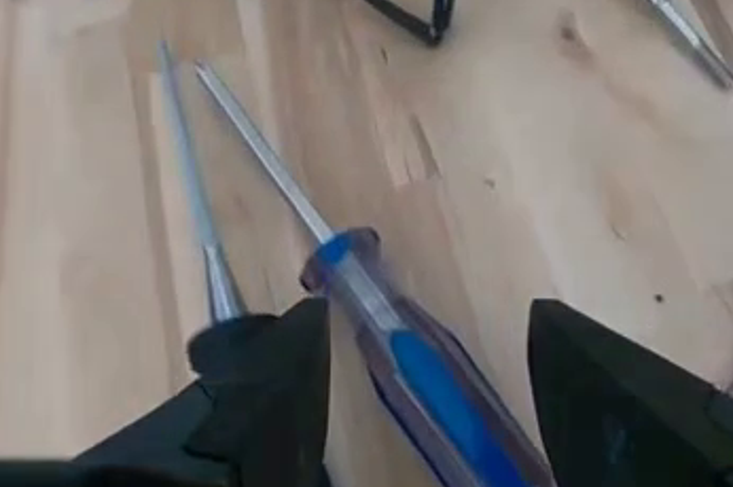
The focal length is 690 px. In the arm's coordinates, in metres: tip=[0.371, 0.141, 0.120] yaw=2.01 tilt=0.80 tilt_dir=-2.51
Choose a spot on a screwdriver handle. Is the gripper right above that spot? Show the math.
Screwdriver handle: pixel (433, 388)
Where the gripper would land: (468, 406)
Offset right in the image ≈ -0.010 m
Offset up in the image ≈ 0.006 m
Image right, in the arm's axes = (cos(yaw), sin(yaw)) = (cos(2.01), sin(2.01)) = (-0.425, 0.905)
Image up, in the arm's axes = (-sin(yaw), cos(yaw)) = (-0.905, -0.425)
Move = offset right × image right + offset up × image up = -0.010 × (-0.425, 0.905) + 0.006 × (-0.905, -0.425) = (-0.001, -0.012) m
Goal = tip + move = (0.371, 0.141) + (-0.001, -0.012) = (0.370, 0.129) m
Length of the move = √((-0.001)² + (-0.012)²) = 0.012 m
Lined up (within 0.02 m)? 0.012 < 0.02, so yes
